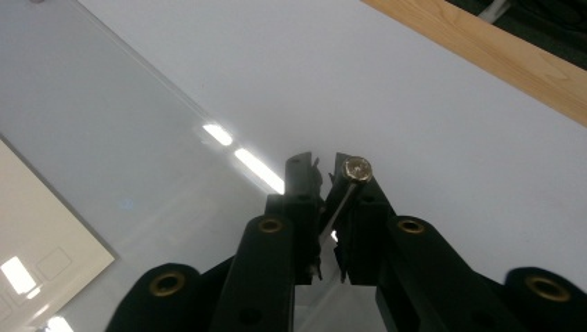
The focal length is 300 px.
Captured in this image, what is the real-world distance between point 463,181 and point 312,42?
0.116m

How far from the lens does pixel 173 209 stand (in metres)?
0.126

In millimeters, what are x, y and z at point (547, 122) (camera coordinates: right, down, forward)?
(141, -25, 165)

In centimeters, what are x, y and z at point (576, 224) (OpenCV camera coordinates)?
(12.9, 2.6, 13.5)

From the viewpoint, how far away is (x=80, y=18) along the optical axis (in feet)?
0.587

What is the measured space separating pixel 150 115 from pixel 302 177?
98mm

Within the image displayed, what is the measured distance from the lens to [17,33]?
169 millimetres

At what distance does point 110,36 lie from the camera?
0.173m

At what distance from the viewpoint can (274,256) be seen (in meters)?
0.062

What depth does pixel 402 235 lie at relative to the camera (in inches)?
2.74

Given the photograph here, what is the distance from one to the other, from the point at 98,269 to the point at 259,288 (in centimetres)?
8.9

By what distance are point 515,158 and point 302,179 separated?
126 millimetres

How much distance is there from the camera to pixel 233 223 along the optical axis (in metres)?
0.125

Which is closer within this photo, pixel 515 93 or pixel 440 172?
pixel 440 172

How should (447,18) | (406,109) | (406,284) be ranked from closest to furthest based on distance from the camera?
1. (406,284)
2. (406,109)
3. (447,18)

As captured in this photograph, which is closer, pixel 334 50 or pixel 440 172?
pixel 440 172

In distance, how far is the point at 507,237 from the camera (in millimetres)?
130

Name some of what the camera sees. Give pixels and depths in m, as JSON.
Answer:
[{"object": "round metal stud", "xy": [357, 168], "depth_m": 0.080}]
